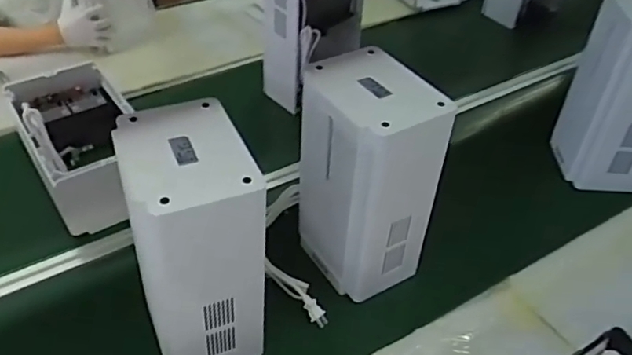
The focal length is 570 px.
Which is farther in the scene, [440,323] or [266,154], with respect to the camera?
[266,154]

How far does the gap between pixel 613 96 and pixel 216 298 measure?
30.32 inches

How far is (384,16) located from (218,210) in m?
1.195

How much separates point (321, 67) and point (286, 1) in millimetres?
410

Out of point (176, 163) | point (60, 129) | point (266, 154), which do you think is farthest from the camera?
point (266, 154)

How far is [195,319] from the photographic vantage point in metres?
0.746

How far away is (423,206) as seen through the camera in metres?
0.873

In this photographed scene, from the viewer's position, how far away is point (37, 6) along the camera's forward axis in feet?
5.140

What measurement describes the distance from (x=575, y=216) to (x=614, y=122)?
0.200 m

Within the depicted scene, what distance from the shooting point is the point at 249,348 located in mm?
831

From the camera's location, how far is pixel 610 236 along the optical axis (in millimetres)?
1090

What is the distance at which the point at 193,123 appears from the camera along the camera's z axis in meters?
0.713

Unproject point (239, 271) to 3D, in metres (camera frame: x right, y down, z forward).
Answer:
(-0.097, 0.119, 0.724)

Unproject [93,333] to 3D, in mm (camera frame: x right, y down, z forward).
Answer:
(-343, 240, 872)

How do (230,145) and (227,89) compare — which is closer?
(230,145)

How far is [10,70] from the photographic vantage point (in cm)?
143.1

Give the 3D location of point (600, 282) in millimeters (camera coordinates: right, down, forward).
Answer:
(504, 186, 1026)

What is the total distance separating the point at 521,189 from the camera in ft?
3.168

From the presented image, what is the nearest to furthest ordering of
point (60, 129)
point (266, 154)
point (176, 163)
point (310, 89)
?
point (176, 163) < point (310, 89) < point (60, 129) < point (266, 154)

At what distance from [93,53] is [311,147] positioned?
2.885 ft

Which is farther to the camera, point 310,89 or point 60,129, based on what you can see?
point 60,129

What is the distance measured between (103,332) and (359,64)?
22.14 inches

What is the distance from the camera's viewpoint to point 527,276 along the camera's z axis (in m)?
1.020
